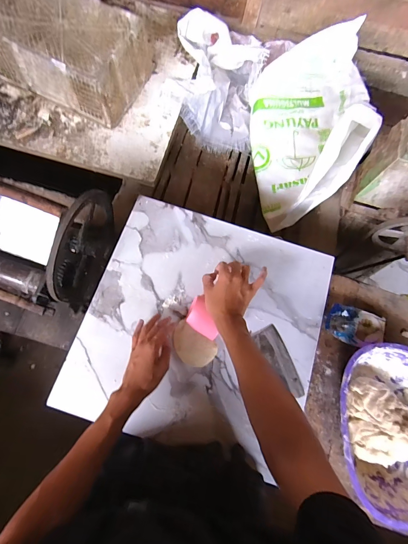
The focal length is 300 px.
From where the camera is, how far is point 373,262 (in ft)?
3.86

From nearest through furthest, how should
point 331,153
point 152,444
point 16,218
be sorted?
point 152,444 < point 16,218 < point 331,153

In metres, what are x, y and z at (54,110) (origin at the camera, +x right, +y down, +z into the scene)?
(-0.519, -0.563, 1.028)

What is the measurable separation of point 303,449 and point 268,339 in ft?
0.99

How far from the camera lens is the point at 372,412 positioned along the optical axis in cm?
57.6

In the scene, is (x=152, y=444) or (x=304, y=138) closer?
(x=152, y=444)

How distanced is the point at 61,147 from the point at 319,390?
1.05 meters

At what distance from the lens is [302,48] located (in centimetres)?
108.2

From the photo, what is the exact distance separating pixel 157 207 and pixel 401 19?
4.194ft

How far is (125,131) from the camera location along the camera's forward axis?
3.380 ft

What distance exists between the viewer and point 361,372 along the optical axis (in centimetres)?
65.0

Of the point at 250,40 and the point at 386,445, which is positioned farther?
the point at 250,40

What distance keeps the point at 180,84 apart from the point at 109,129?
312mm

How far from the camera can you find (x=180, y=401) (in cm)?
59.6

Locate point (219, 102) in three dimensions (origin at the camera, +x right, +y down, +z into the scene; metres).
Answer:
(0.065, -0.690, 1.203)

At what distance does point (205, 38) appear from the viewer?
112.2 cm

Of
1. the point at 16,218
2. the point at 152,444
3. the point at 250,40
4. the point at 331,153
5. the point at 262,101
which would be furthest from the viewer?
the point at 250,40

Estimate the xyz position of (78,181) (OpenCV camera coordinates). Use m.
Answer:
(-0.433, -0.313, 1.018)

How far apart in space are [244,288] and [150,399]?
28.9cm

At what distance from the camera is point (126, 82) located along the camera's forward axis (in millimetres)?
1013

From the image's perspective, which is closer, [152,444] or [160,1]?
[152,444]

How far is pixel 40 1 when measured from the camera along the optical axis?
0.98m

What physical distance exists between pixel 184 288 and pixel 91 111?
740mm
